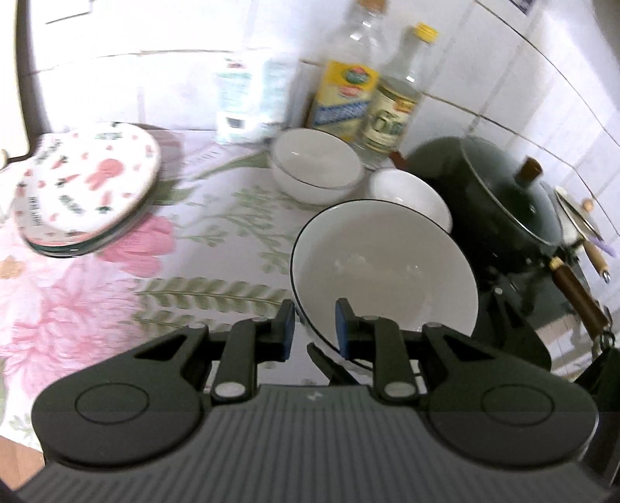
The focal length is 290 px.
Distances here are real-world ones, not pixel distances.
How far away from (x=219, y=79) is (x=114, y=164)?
0.18 meters

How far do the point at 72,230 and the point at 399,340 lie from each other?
0.32m

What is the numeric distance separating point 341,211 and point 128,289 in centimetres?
22.1

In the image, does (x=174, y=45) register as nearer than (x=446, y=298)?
No

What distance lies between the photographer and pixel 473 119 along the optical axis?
1.618ft

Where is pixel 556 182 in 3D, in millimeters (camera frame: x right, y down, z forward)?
(839, -200, 721)

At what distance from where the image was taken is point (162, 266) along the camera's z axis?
0.27 m

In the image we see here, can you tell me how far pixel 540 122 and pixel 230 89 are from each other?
0.70 metres

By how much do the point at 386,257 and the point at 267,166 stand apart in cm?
26.1

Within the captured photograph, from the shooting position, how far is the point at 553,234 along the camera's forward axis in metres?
0.34

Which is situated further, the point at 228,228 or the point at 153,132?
the point at 153,132

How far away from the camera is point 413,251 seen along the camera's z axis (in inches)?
7.71

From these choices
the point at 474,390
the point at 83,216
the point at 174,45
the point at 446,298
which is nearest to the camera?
the point at 474,390

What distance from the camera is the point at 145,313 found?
23.6 centimetres

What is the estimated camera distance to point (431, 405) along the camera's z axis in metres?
0.05

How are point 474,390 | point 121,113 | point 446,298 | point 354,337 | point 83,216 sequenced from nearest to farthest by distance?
point 474,390, point 354,337, point 446,298, point 83,216, point 121,113

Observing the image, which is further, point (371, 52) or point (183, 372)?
point (371, 52)

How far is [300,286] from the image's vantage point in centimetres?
16.3

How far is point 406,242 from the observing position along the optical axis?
19.6 centimetres

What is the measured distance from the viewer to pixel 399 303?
0.19 m

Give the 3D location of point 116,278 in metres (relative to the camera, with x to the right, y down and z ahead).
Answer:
(-0.201, 0.040, 0.245)

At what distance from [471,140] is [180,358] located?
537mm

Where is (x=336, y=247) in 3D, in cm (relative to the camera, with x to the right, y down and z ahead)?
(1.5, 0.5, 18.8)
